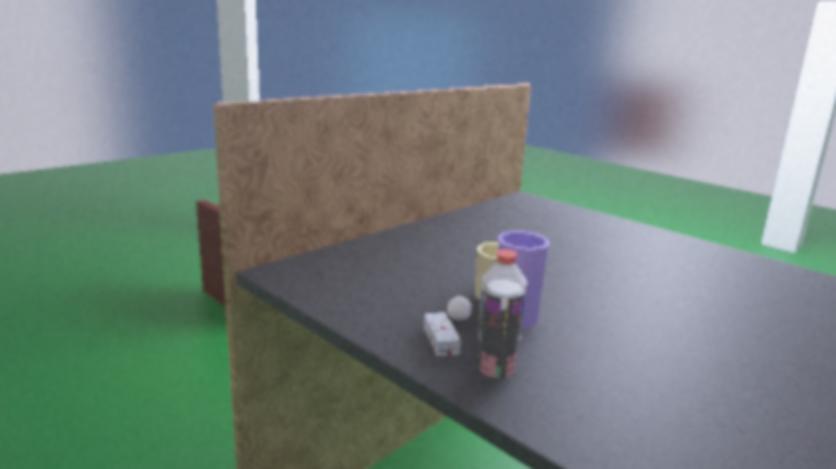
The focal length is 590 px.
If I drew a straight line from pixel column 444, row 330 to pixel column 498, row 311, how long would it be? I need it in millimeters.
139 mm
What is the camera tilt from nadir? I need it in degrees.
70 degrees
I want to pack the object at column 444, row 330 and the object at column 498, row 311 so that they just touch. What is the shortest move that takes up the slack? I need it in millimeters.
38 mm
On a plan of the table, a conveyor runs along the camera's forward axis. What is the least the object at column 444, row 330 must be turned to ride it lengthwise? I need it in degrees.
14 degrees
